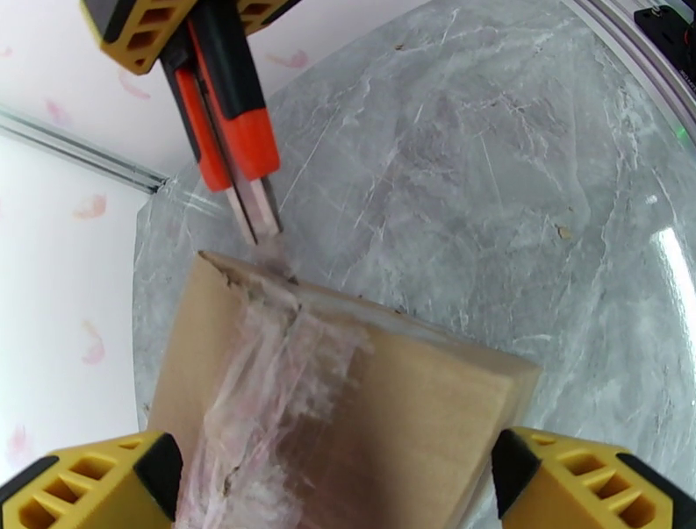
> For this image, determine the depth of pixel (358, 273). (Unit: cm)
29.7
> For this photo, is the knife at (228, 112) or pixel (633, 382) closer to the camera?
knife at (228, 112)
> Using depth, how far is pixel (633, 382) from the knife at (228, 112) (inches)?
9.9
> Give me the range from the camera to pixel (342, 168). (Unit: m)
0.333
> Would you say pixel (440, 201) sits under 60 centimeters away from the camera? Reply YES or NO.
YES
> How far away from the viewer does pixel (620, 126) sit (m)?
0.198
